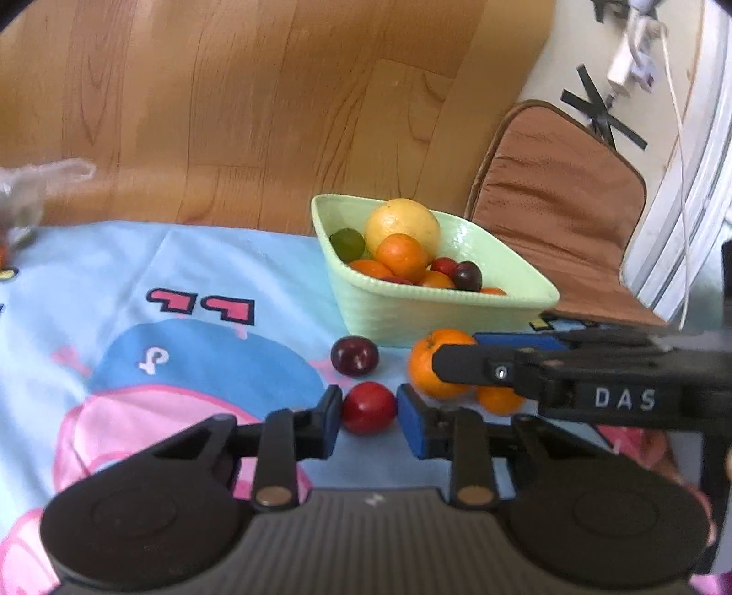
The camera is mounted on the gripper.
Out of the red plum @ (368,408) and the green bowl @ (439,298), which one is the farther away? The green bowl sits farther back.
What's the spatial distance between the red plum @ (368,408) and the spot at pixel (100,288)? Somewhere around 208 mm.
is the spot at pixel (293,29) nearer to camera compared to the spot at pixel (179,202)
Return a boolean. True
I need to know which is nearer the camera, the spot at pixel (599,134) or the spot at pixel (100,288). The spot at pixel (100,288) is nearer.
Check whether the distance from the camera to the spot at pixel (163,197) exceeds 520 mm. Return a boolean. False
